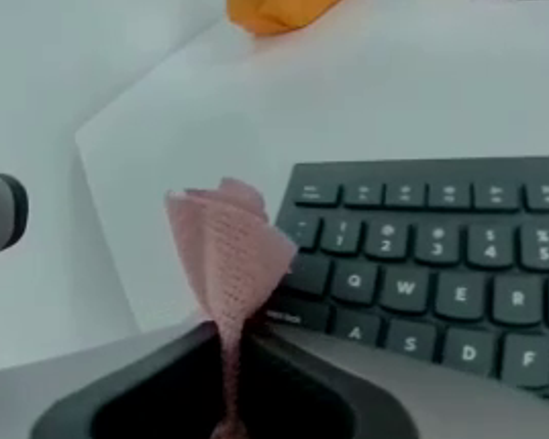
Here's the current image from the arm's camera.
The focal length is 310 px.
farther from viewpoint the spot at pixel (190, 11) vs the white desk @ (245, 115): The spot at pixel (190, 11).
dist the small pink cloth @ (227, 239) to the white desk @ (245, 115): 19.9 cm.
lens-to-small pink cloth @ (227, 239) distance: 10.8 cm.
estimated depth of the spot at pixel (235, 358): 10.4 cm.
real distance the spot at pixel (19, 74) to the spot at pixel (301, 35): 53.0 cm.
